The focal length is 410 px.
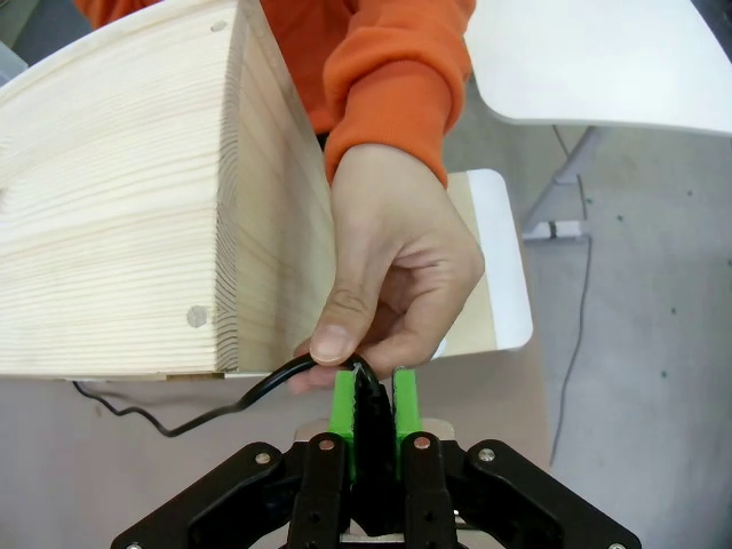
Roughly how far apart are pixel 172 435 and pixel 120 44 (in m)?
0.455

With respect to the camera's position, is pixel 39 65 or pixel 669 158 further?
pixel 669 158

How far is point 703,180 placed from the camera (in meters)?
1.355

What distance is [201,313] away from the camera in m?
0.138

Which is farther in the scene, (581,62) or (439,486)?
(581,62)

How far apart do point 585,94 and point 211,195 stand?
0.607 metres

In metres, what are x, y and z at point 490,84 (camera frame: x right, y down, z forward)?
(0.182, -0.295, 0.542)

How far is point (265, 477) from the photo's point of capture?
93mm

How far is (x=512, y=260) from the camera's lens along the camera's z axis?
1.376 feet

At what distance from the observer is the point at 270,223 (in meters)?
0.209

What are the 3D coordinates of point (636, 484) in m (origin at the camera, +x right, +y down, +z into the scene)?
(0.978, 0.723, 1.149)

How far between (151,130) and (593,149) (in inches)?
34.21

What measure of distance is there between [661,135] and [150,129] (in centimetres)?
197.3

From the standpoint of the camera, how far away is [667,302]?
127.5 cm

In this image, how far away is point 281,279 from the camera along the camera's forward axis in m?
0.222

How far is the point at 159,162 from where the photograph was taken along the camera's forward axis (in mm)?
153

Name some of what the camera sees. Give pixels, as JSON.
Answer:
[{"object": "cable", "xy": [256, 391]}]

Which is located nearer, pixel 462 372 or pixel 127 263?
pixel 127 263
